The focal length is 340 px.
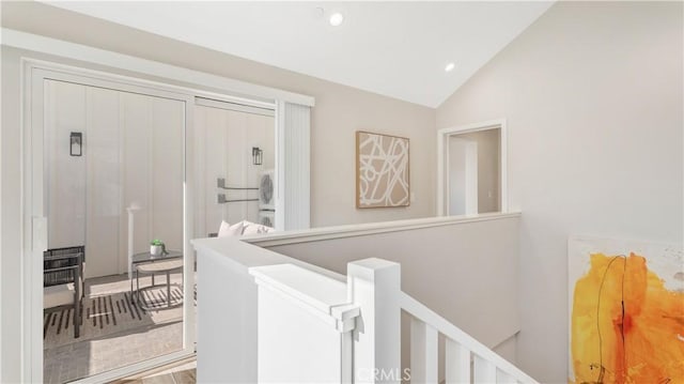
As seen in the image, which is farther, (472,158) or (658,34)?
(472,158)

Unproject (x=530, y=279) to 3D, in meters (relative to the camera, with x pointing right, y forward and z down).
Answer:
(1.89, 3.37, 0.88)

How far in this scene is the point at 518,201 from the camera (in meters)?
3.49

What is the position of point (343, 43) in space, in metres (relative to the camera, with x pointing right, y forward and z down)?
(0.01, 3.02, -1.33)

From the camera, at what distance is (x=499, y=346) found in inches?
128

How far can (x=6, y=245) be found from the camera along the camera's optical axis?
1974mm

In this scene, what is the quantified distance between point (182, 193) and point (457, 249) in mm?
2236

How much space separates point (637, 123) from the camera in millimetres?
2762

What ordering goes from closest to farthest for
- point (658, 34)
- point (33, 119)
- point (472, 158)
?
point (33, 119) < point (658, 34) < point (472, 158)

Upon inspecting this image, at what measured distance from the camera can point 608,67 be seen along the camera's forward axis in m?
2.91

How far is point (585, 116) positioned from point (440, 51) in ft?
4.84

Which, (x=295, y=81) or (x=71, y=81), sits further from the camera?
(x=295, y=81)

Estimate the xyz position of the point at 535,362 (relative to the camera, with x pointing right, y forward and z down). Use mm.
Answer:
(1925, 3334, 1686)

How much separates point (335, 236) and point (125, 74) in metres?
1.87

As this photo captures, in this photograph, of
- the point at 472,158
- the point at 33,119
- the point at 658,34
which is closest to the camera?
the point at 33,119

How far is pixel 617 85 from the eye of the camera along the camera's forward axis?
287 centimetres

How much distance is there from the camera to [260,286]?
3.03 feet

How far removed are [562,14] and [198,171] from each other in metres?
3.65

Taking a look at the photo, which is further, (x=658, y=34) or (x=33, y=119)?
(x=658, y=34)

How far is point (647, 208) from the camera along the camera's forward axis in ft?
8.88

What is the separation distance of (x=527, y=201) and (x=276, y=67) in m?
2.79

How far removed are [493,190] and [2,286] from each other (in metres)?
5.81

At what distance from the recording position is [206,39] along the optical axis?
258 cm
